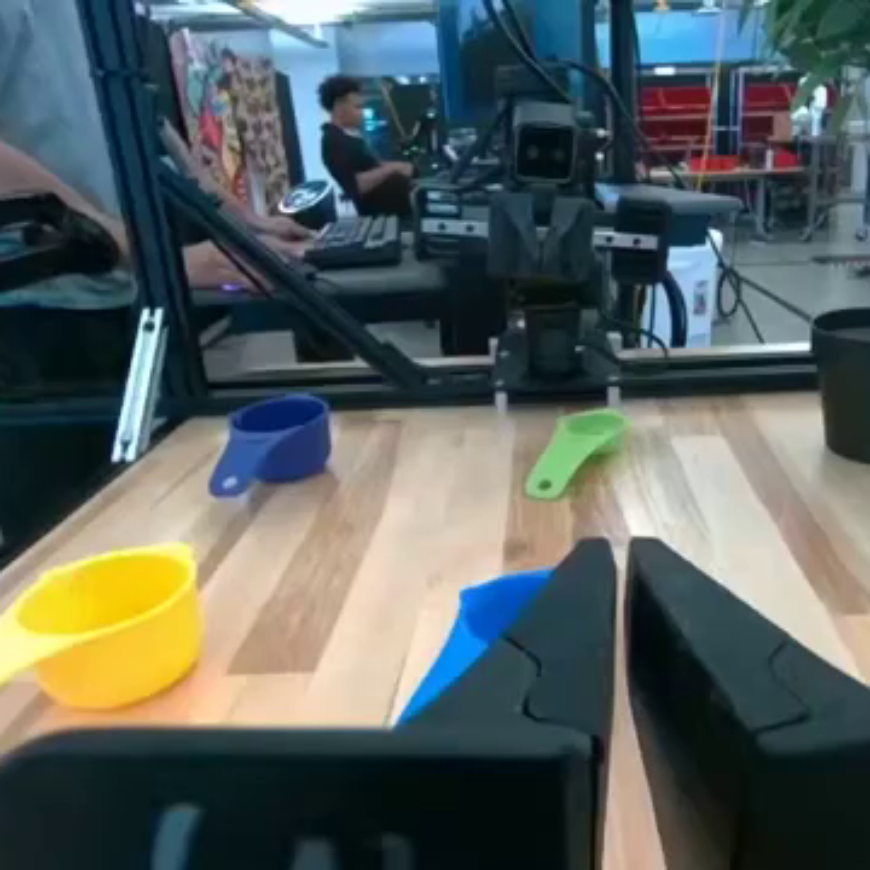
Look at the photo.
Which side of centre, right or left, is the only one the handle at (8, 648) is absent from?
right
Which side edge, left or right, would the handle leave the frame through if it took the shortest horizontal path out?
left
